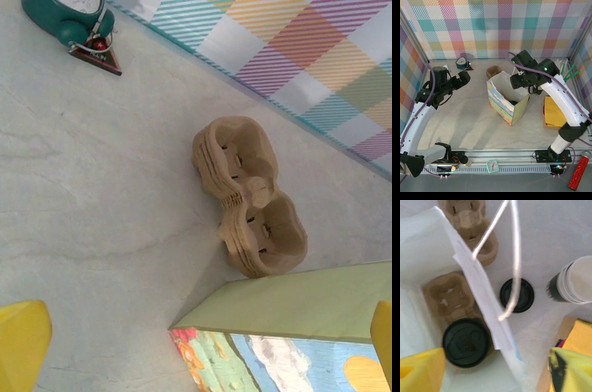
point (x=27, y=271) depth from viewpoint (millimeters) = 321
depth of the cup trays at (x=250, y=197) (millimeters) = 406
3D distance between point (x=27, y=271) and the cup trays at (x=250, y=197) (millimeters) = 261
